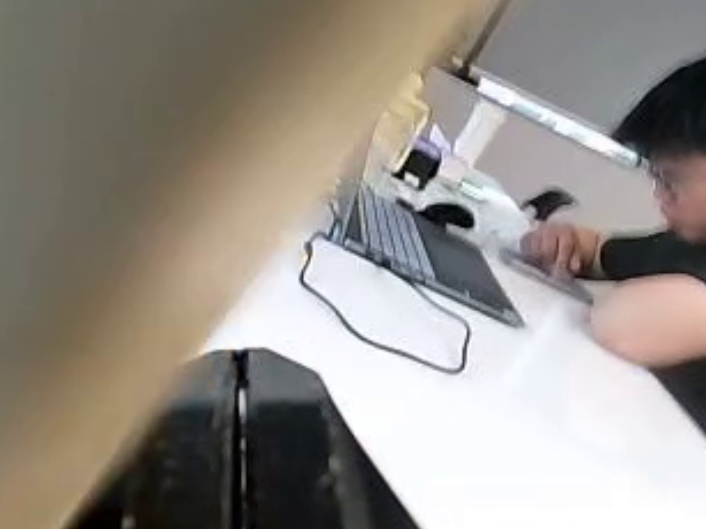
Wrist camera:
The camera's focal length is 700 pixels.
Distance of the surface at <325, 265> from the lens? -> The camera is 0.702 metres from the surface at <325, 265>.
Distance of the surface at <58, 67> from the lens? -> The camera is 0.056 metres from the surface at <58, 67>.
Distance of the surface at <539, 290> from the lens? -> The camera is 1.039 metres from the surface at <539, 290>.
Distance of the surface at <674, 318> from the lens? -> The camera is 0.922 metres from the surface at <674, 318>.
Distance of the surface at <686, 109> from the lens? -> The camera is 1.008 metres from the surface at <686, 109>.
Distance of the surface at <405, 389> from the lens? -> The camera is 0.532 metres from the surface at <405, 389>.
